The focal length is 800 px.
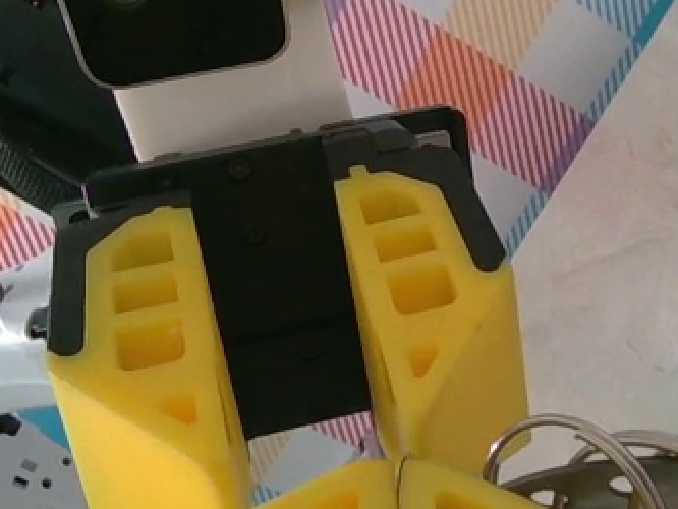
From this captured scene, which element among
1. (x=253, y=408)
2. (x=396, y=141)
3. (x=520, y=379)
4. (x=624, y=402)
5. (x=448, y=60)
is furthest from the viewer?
(x=448, y=60)

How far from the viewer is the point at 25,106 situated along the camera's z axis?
235 mm

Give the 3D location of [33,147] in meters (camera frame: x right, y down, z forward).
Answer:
(-0.090, -0.032, 0.240)

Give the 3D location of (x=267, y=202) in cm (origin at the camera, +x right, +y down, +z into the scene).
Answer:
(-1.5, -1.1, 17.2)

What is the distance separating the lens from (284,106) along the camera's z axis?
0.580 ft

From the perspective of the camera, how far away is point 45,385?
0.35 metres

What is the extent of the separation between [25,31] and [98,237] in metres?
0.11

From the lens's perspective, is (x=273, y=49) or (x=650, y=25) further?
(x=650, y=25)

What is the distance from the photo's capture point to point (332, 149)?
165mm

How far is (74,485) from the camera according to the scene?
0.50 metres

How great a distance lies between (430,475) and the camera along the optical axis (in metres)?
0.09

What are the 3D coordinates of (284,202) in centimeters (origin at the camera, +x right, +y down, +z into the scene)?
(-1.2, -1.1, 17.3)

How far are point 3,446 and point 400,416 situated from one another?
43.4cm

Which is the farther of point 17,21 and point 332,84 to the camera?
point 17,21

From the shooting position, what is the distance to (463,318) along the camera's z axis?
4.78 inches

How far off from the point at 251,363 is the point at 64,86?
10.9 centimetres

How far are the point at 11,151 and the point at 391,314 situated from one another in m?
0.16

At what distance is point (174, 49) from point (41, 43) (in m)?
0.10

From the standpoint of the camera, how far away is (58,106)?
0.24 m

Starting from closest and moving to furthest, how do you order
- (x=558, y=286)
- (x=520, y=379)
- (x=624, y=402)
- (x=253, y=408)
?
(x=520, y=379)
(x=253, y=408)
(x=624, y=402)
(x=558, y=286)

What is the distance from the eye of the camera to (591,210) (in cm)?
66.1

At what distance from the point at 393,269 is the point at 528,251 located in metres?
0.63

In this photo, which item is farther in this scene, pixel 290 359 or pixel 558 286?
pixel 558 286
